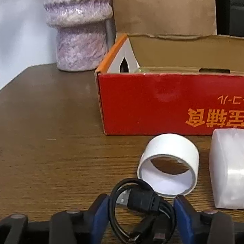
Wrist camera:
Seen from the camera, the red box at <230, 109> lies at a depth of 24.2 cm.
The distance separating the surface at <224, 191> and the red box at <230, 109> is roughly 11.0 cm.
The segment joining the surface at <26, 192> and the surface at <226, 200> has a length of 16.6 cm.
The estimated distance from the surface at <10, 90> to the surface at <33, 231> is 40.6 cm.
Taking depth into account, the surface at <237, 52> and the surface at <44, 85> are 35.5 cm apart.
